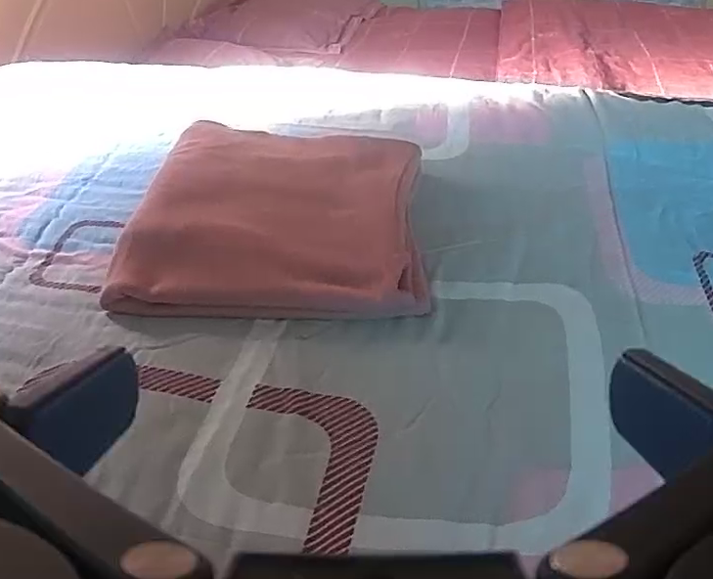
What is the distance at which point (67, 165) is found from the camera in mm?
781

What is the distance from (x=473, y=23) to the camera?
2.098 metres

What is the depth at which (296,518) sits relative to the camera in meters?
0.414

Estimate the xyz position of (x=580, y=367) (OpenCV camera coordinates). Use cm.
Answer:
(15.8, 5.8, 50.0)

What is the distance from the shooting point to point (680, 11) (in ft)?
6.679

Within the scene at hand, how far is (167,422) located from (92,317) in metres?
0.142

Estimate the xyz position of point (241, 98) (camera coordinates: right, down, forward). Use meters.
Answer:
(-0.154, -0.249, 0.926)

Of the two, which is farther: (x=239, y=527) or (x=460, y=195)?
(x=460, y=195)

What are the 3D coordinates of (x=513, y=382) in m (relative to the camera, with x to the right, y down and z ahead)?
(0.108, 0.066, 0.493)

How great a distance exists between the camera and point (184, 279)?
566 mm

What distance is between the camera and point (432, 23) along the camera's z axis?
2.106 meters

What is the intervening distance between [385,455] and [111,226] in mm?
380

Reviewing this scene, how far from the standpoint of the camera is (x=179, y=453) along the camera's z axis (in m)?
0.454

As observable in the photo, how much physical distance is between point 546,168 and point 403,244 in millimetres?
231

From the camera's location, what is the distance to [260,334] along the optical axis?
54.9 centimetres

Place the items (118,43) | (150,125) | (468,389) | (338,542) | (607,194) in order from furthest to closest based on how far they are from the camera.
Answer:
(118,43) > (150,125) > (607,194) > (468,389) > (338,542)

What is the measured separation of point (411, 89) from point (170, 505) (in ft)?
2.169

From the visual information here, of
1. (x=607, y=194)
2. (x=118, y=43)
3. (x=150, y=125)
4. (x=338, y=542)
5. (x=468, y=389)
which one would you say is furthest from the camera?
(x=118, y=43)

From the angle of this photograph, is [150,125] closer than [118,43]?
Yes

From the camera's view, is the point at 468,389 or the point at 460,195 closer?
the point at 468,389

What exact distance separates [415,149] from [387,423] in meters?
0.332

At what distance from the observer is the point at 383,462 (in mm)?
447

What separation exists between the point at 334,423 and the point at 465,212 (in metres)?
0.283
